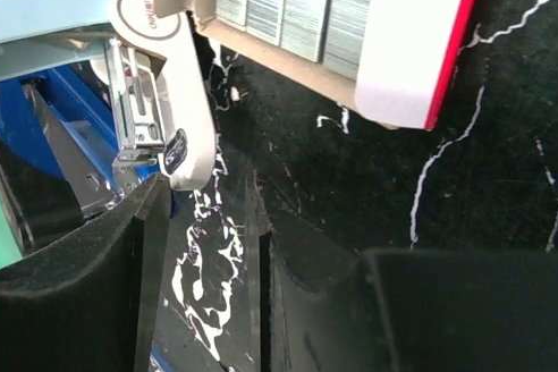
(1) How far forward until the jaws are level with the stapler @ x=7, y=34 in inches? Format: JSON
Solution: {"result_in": 0.8}
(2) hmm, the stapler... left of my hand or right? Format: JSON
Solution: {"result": "left"}
